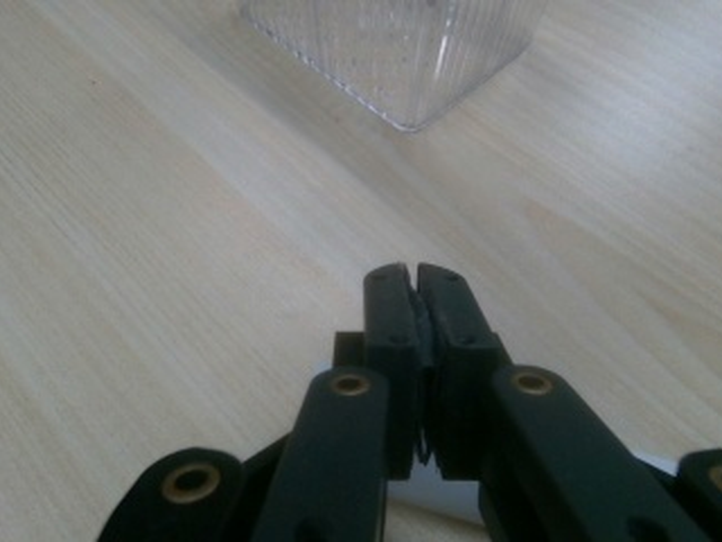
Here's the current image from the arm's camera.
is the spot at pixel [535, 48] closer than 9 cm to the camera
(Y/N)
N.
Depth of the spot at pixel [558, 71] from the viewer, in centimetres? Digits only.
19.3
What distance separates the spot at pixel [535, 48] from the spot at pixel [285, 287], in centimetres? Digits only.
14.4
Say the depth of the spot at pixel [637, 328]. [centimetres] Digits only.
14.3
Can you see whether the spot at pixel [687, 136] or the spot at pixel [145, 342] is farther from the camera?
spot at pixel [687, 136]
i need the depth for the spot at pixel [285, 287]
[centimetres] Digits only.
14.6
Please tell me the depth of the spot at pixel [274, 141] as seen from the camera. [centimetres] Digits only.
17.2
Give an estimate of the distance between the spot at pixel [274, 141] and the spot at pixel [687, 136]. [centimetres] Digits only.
15.1
